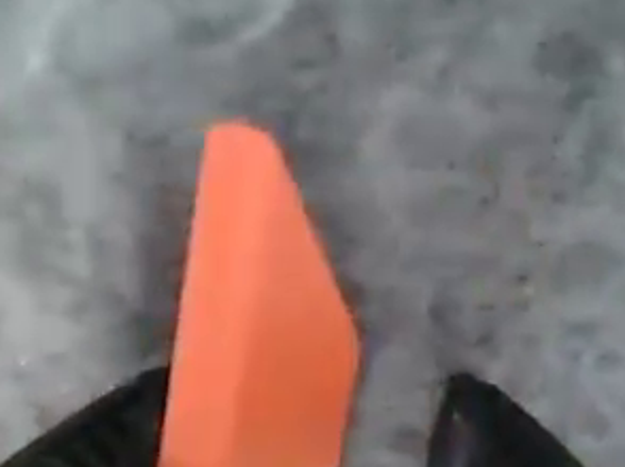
Prompt: Estimate the camera's range to point 288,77.
Response: 10.3 centimeters

Prompt: How far away from the viewer does point 226,236 sit?
Response: 9.8 centimeters

Prompt: quick q: point 400,68 under 20 centimeters from the cam?
Response: Yes

Prompt: So how far away from us is point 239,245 in this picture?
Response: 9.8 centimeters

Prompt: Calculate the distance from point 400,68 to point 239,245.
Response: 2.6 centimeters

Prompt: Based on this photo, what's the distance between point 173,32 and point 288,77?
Response: 1.3 centimeters

Prompt: Compute the depth of point 362,221 in camera coordinates.
Response: 11.0 centimeters

